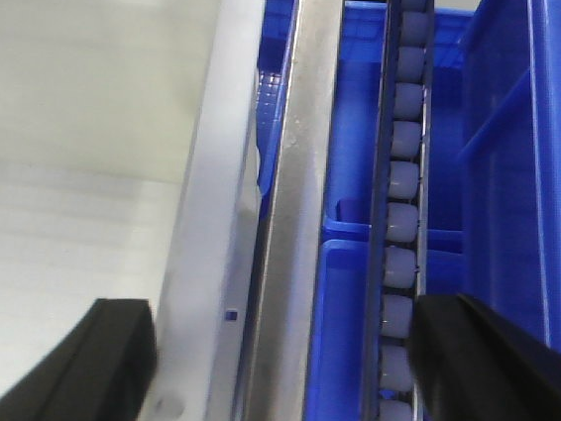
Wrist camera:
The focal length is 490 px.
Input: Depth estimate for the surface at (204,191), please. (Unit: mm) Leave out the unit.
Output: 150
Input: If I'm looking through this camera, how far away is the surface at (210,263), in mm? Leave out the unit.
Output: 141
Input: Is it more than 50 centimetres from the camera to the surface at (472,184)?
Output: no
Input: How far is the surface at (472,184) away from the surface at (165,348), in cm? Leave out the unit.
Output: 28.1
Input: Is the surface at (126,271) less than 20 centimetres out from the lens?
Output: no
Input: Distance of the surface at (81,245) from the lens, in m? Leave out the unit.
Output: 0.358
